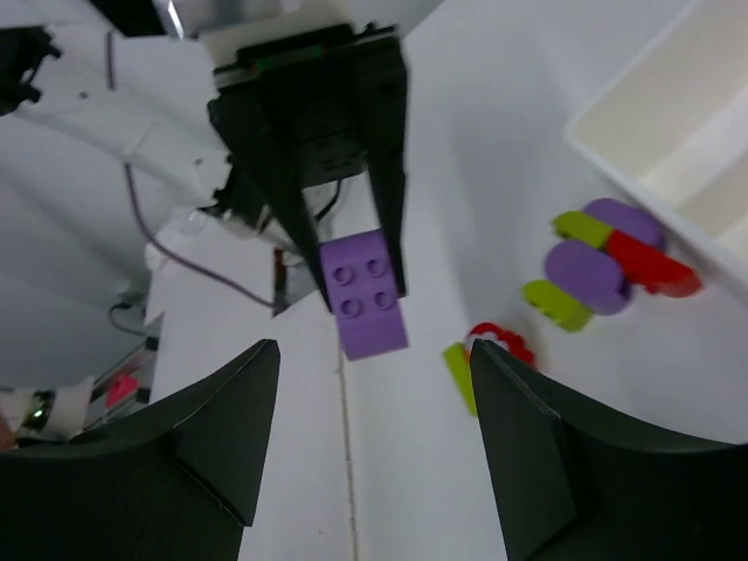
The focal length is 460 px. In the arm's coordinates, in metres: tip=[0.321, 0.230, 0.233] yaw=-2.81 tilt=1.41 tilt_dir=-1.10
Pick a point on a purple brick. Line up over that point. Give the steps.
Purple brick: pixel (620, 215)
Spot straight below the gripper: (614, 446)
Gap right in the picture ~ 0.051 m
Gap up in the picture ~ 0.152 m
Picture right, in the arm's axes = (cos(yaw), sin(yaw)) = (cos(-2.81), sin(-2.81)) = (-0.946, -0.326)
Picture up, in the arm's axes = (-sin(yaw), cos(yaw)) = (0.326, -0.946)
Move = gap right * picture right + gap up * picture up = 0.051 * (-0.946, -0.326) + 0.152 * (0.326, -0.946) = (0.001, -0.160) m
Target = tip + move = (0.321, 0.230) + (0.001, -0.160) = (0.322, 0.070) m
Distance to move = sqrt(0.001**2 + (-0.160)**2) = 0.160 m
Lined up to begin with (within 0.02 m)? 0.160 >= 0.02, so no
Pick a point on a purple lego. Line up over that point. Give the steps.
Purple lego: pixel (362, 289)
Spot straight below the gripper: (614, 446)
Gap right in the picture ~ -0.039 m
Gap up in the picture ~ 0.053 m
Picture right, in the arm's axes = (cos(yaw), sin(yaw)) = (cos(-2.81), sin(-2.81)) = (-0.946, -0.326)
Picture up, in the arm's axes = (-sin(yaw), cos(yaw)) = (0.326, -0.946)
Move = gap right * picture right + gap up * picture up = -0.039 * (-0.946, -0.326) + 0.053 * (0.326, -0.946) = (0.054, -0.037) m
Target = tip + move = (0.321, 0.230) + (0.054, -0.037) = (0.375, 0.193) m
Distance to move = sqrt(0.054**2 + (-0.037)**2) = 0.065 m
Lined up to begin with (within 0.02 m)? 0.065 >= 0.02, so no
